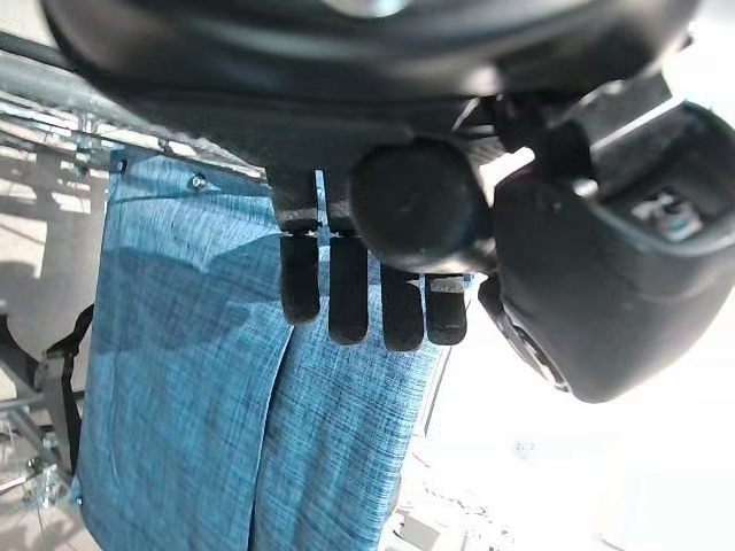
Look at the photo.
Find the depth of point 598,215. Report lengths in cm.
5.4 centimetres
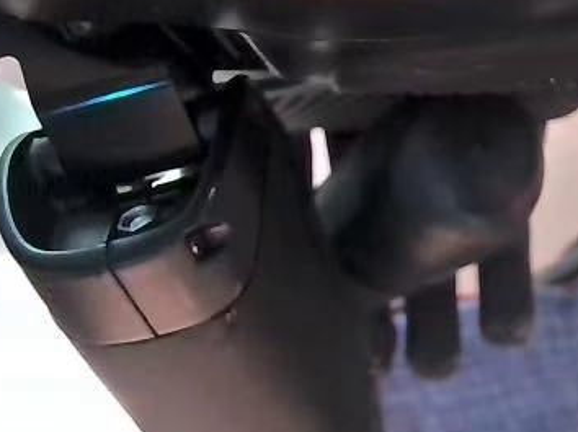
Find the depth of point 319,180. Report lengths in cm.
9.9 centimetres
